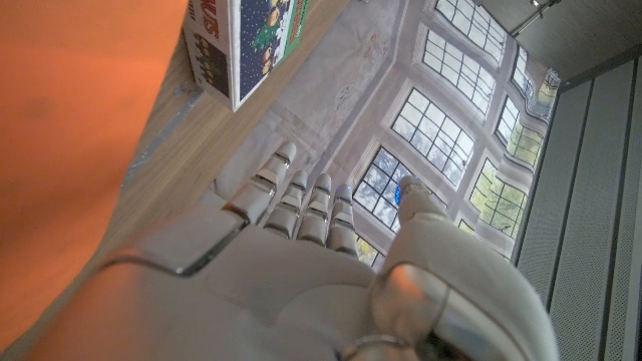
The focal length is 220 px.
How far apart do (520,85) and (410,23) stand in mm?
510

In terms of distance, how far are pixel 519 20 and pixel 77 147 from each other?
7.996ft

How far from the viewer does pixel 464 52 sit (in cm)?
81.7

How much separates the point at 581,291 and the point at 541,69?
3.090 ft

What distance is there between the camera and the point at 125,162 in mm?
157

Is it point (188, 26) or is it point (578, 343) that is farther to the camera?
point (578, 343)

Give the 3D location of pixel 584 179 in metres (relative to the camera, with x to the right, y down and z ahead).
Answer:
(1.462, -0.044, 1.256)

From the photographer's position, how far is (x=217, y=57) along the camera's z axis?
0.214 m

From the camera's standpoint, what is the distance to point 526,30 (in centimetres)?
164.5

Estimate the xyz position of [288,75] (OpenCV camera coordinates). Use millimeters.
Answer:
(-95, -270, 577)

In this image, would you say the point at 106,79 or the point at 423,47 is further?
the point at 423,47

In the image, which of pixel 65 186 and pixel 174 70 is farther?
pixel 174 70

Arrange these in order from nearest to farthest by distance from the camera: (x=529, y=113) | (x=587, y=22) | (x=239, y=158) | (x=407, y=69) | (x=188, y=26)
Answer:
(x=188, y=26) → (x=239, y=158) → (x=407, y=69) → (x=529, y=113) → (x=587, y=22)

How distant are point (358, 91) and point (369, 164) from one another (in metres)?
0.208

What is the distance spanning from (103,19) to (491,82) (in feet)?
3.505

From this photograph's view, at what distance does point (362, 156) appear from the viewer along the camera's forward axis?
613 mm

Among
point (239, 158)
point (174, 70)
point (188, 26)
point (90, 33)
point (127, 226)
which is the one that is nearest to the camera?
point (90, 33)

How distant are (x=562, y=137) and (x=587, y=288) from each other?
0.956m

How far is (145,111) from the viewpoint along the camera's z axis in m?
0.142

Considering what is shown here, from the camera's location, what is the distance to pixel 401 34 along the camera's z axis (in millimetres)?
756

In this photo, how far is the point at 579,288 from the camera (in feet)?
3.387

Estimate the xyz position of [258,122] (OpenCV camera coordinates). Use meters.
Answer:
(-0.171, -0.155, 0.571)

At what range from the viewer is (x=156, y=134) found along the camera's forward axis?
10.16 inches
